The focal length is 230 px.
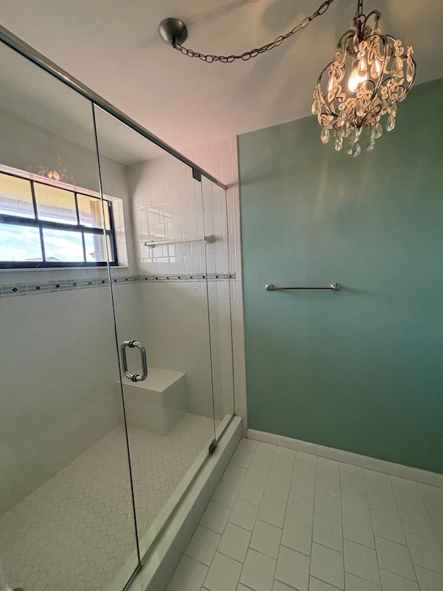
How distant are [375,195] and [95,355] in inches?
83.5

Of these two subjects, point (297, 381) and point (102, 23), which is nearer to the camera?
point (102, 23)

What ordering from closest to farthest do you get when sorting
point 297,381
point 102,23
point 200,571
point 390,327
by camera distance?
1. point 102,23
2. point 200,571
3. point 390,327
4. point 297,381

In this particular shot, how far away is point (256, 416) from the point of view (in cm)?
180

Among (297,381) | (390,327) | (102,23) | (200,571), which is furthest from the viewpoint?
(297,381)

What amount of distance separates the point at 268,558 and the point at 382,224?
1.82 m

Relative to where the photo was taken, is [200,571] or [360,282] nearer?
[200,571]

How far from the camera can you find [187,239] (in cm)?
183

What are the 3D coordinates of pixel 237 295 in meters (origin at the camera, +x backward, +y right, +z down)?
(-1.75, 0.12, 0.00)

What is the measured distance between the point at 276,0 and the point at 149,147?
1135 mm

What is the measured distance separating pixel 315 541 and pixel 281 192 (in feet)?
6.44

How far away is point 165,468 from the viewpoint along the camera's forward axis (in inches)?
58.8

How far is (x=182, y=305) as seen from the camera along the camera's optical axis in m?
1.92

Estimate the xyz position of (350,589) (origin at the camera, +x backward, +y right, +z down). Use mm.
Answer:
(-951, 543, 1235)

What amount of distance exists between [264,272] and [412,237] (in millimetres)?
865

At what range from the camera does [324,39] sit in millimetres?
942

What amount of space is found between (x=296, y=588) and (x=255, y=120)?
2412 millimetres

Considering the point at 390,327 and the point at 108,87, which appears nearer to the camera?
the point at 108,87

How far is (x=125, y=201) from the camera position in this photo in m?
1.86

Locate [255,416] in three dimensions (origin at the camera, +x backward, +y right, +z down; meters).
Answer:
(-1.80, 0.27, 0.97)

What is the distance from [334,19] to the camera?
863 mm

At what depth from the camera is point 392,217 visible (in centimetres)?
131

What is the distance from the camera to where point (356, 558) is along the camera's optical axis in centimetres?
105
